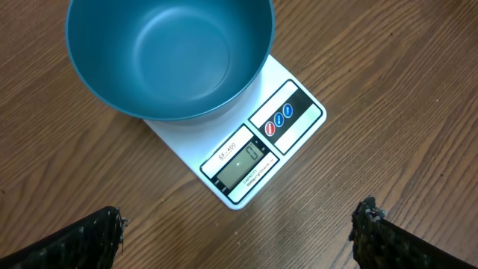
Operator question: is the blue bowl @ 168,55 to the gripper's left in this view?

yes

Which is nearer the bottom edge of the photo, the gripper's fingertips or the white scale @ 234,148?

the gripper's fingertips

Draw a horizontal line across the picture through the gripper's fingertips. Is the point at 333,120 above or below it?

above

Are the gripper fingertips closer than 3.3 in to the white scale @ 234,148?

no

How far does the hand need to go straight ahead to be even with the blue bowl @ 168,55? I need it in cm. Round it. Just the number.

20

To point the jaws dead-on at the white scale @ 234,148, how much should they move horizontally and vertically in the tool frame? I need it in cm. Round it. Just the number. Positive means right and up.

(-1, -5)

